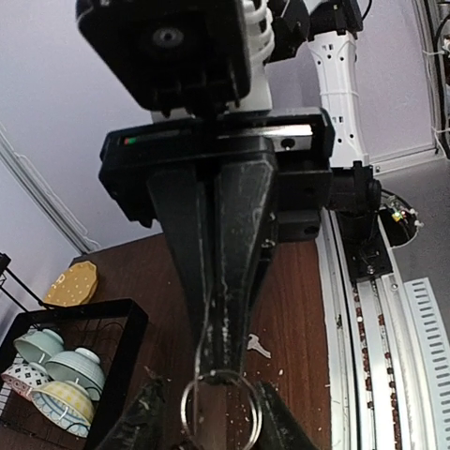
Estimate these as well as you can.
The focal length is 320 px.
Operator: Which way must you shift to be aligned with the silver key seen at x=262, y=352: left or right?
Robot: Right.
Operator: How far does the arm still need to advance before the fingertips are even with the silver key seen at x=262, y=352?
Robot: 257 millimeters.
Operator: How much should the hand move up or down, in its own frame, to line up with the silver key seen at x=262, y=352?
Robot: Down 249 millimeters.
